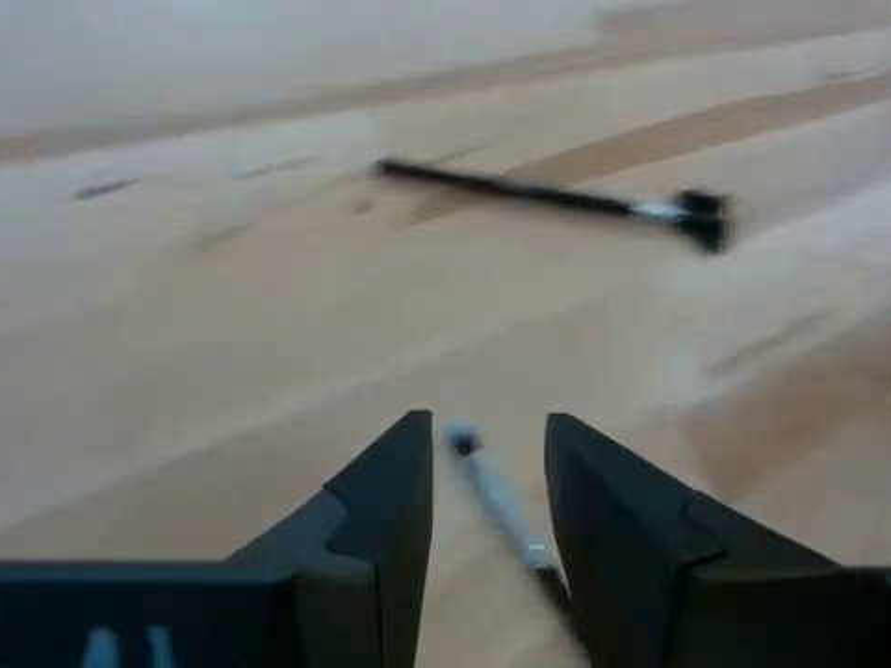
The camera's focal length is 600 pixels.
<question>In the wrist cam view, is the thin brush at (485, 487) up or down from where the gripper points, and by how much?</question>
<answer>Down by 0.046 m.</answer>
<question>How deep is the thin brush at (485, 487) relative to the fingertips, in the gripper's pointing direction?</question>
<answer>0.056 m.</answer>
